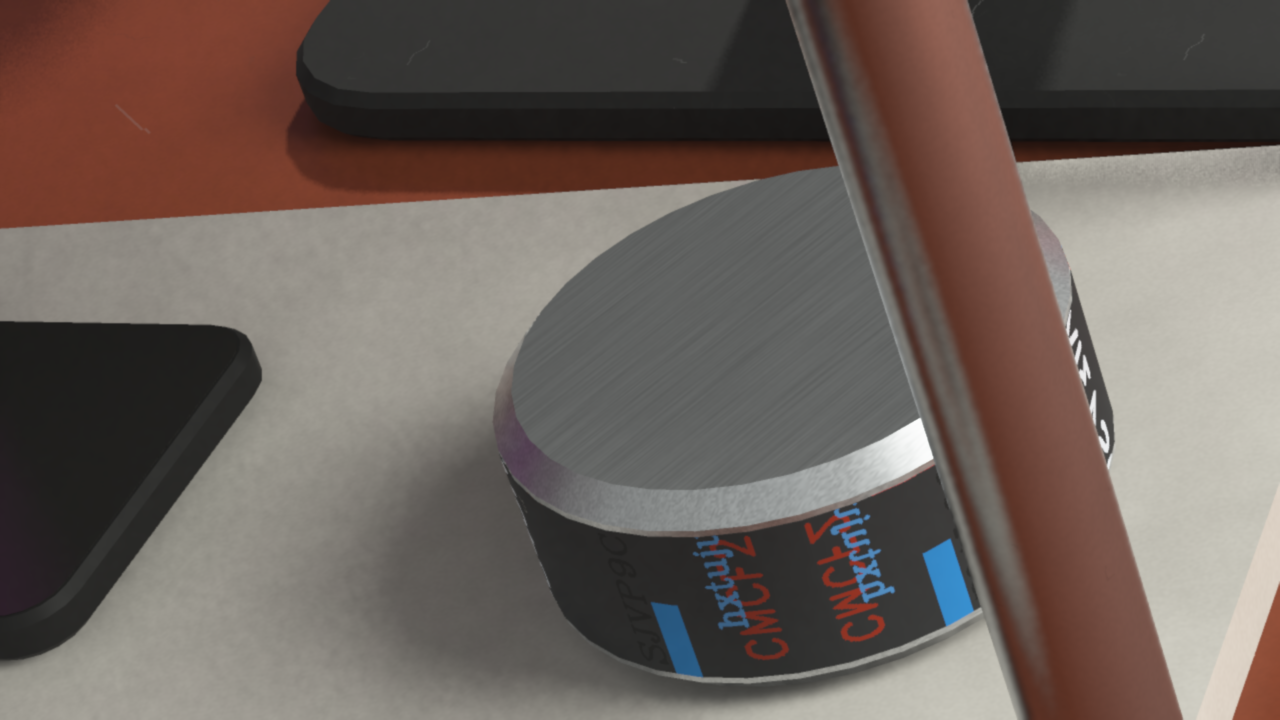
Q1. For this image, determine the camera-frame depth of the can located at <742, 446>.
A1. approximately 74.2 centimetres

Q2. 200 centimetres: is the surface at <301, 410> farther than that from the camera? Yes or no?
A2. no

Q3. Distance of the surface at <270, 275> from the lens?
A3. approximately 88.6 centimetres

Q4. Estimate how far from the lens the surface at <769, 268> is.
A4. approximately 77.7 centimetres

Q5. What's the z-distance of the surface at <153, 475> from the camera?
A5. approximately 83.2 centimetres

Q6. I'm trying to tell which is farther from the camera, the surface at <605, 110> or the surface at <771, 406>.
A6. the surface at <605, 110>

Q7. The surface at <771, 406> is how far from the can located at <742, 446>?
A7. approximately 0.9 centimetres

